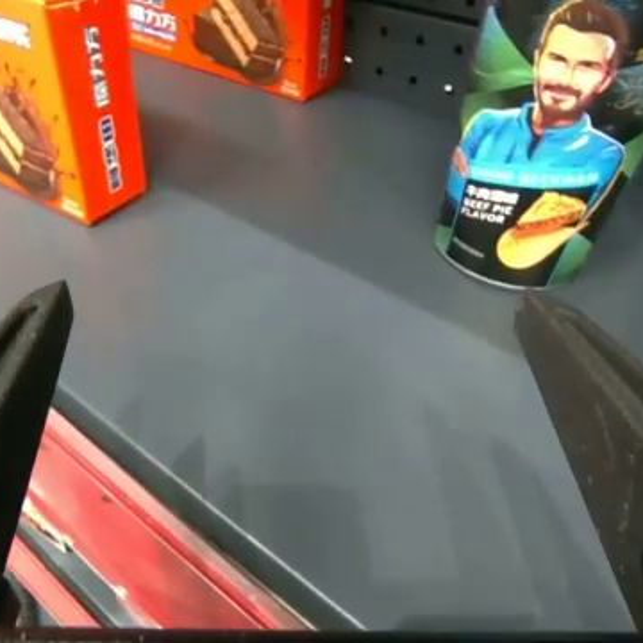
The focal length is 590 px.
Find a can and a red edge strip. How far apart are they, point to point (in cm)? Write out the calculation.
Can: pixel (583, 65), depth ≈ 19.7 cm
Red edge strip: pixel (190, 590), depth ≈ 18.6 cm
Offset in the image plane ≈ 21.8 cm
Depth offset = 19.7 − 18.6 = 1.1 cm
Distance = √(offset in the image plane² + depth offset²) = √(21.8² + 1.1²) = 21.8 cm
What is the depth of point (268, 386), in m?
0.236
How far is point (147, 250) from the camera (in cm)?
29.3
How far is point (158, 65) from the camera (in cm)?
44.6
